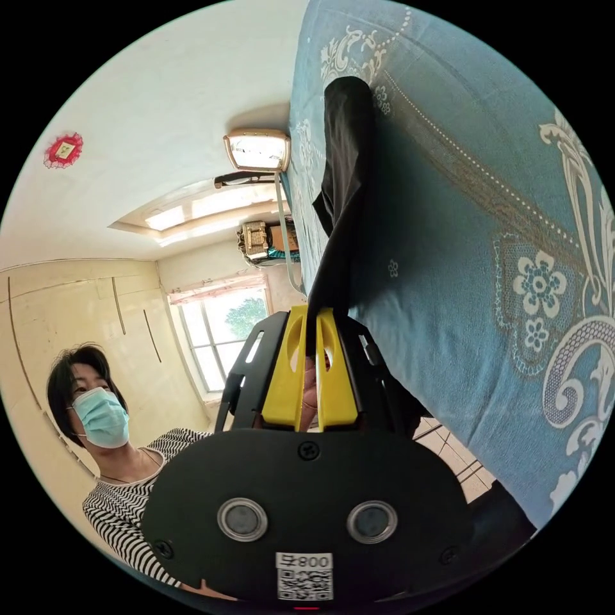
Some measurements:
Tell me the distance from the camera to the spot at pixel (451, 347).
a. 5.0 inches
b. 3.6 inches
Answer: a. 5.0 inches
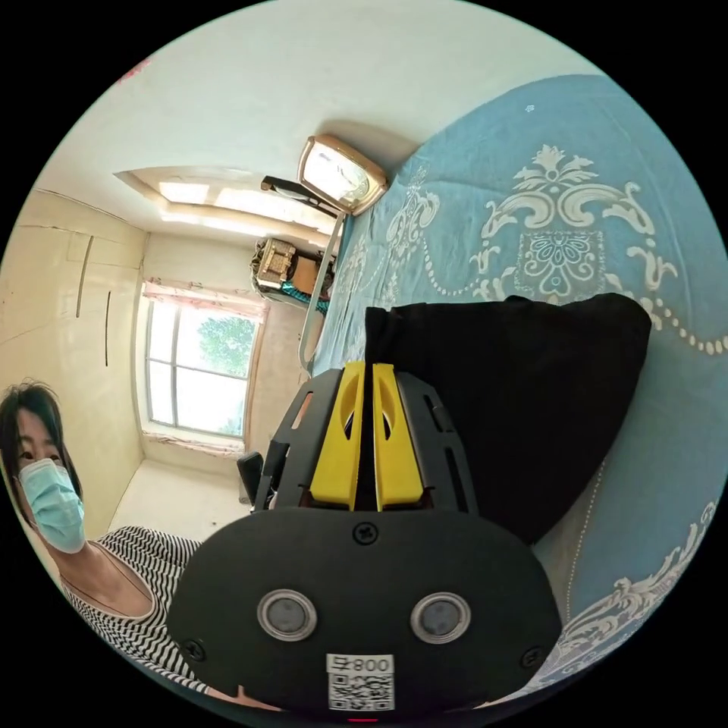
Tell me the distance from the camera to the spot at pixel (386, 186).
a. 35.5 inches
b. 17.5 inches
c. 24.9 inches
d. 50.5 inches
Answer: c. 24.9 inches
